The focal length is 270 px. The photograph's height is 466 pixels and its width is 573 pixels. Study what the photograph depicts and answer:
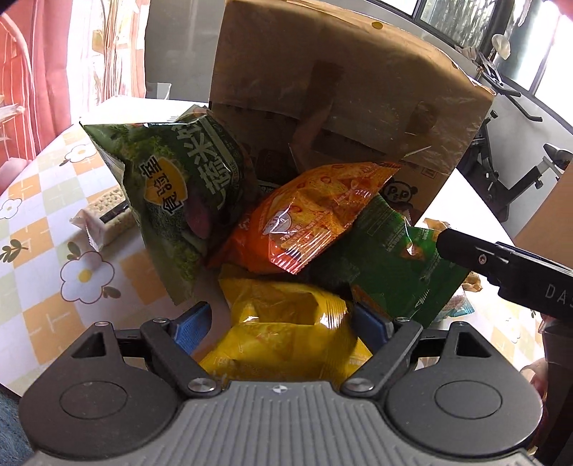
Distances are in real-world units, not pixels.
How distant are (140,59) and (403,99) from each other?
0.78 meters

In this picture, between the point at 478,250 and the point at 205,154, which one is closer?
the point at 478,250

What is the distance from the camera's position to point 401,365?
0.07 meters

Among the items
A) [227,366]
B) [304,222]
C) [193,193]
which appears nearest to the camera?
[227,366]

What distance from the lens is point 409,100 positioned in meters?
0.22

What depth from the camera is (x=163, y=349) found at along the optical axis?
76 millimetres

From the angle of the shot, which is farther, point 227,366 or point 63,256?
point 63,256

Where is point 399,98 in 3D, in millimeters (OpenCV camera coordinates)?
(117, -144, 219)

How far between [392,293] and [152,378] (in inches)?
6.20

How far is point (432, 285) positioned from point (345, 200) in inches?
3.46

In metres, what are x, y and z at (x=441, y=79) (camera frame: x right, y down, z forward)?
(0.157, -0.161, 0.191)

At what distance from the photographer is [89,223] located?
0.684 feet

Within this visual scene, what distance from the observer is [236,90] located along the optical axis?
0.796 ft

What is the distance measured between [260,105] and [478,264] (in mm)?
242

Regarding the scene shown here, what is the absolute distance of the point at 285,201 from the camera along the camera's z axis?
0.531 ft

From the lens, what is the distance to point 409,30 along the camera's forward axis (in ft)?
3.69

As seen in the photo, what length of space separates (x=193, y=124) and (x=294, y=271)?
0.13 m

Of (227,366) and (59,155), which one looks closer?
(227,366)

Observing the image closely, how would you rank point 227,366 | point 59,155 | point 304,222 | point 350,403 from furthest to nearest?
point 59,155, point 304,222, point 227,366, point 350,403

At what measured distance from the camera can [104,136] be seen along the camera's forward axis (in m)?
0.15

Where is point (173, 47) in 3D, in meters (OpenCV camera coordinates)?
(-0.569, -1.040, 1.057)

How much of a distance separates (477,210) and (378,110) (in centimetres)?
41.9

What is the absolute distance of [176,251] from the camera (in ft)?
0.58
